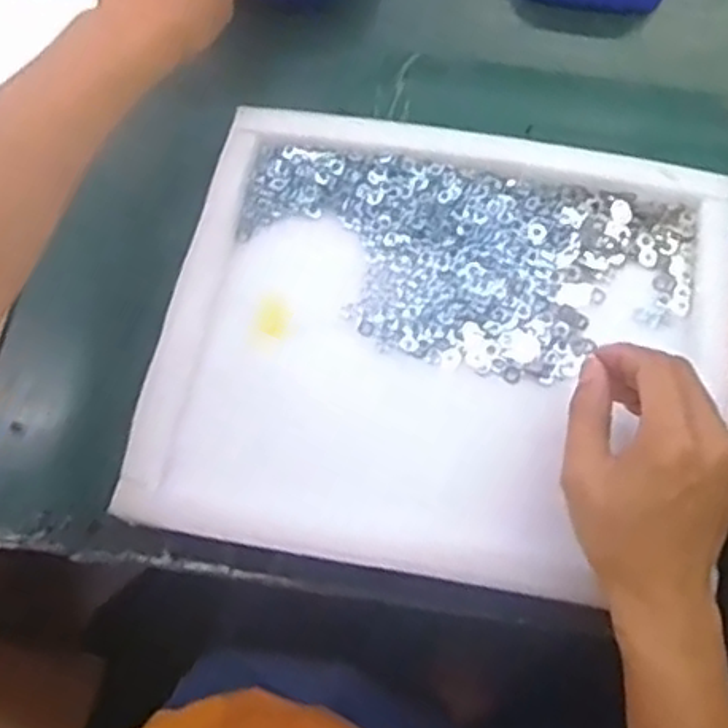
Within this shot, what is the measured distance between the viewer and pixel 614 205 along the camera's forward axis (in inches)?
23.33

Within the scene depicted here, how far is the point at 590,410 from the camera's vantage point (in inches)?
19.34

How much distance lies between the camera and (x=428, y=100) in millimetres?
661

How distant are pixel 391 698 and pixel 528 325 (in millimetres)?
364

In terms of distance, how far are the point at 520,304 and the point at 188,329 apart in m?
0.22

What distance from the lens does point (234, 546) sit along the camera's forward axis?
22.30 inches

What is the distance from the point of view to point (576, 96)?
651 mm

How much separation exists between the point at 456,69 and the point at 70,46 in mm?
280

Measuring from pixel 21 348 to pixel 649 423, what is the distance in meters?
0.42

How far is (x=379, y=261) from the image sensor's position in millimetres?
599

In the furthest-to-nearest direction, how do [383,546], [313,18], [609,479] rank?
1. [313,18]
2. [383,546]
3. [609,479]

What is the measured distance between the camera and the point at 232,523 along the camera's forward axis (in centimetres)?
56.3

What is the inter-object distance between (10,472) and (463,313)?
0.31m

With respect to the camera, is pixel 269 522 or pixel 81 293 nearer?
pixel 269 522

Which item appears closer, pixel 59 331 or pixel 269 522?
pixel 269 522

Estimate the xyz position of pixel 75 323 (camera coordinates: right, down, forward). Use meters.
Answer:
(-0.201, -0.031, 0.648)

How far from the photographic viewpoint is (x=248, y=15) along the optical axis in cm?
69.8

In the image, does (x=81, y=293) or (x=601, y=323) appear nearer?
(x=601, y=323)

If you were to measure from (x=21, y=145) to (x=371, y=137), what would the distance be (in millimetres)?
229

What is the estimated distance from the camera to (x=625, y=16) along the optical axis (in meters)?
0.68

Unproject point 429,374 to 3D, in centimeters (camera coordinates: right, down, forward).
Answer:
(4.4, 0.6, 57.9)

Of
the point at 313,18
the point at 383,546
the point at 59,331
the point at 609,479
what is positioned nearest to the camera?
the point at 609,479

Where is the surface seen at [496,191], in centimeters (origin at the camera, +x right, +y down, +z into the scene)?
(9.3, -12.0, 60.0)
